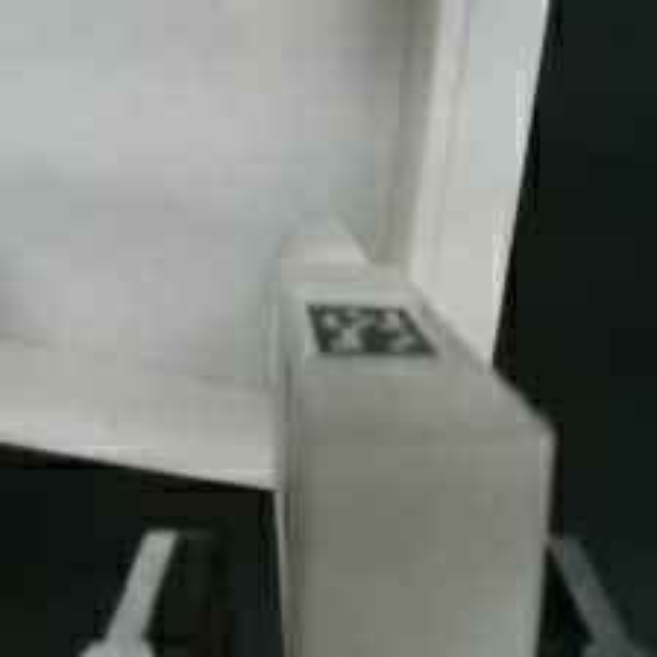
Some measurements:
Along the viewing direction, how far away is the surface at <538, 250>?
0.157 meters

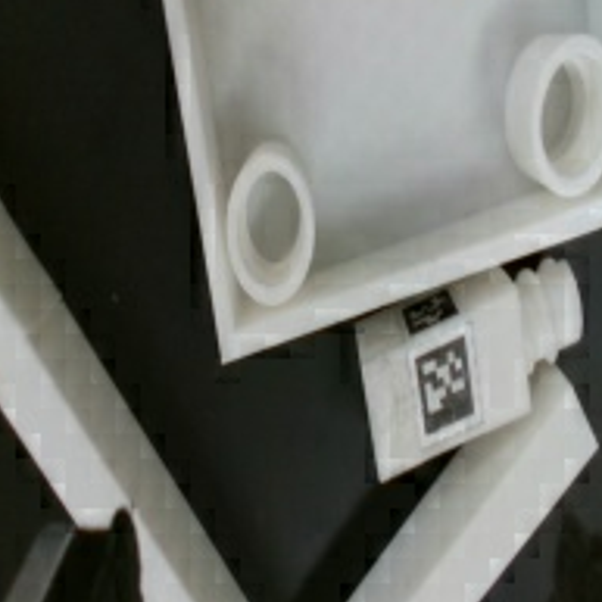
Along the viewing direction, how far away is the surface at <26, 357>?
0.191 meters

